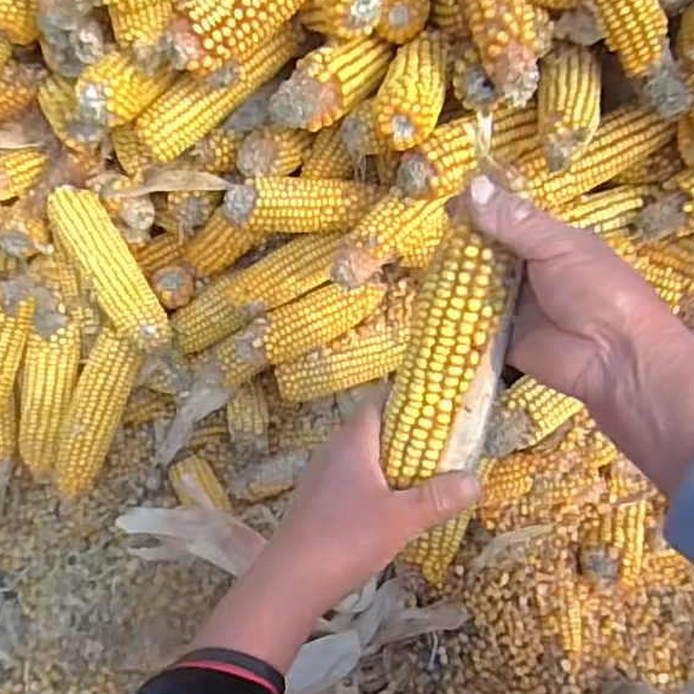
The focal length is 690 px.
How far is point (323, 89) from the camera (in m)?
0.537
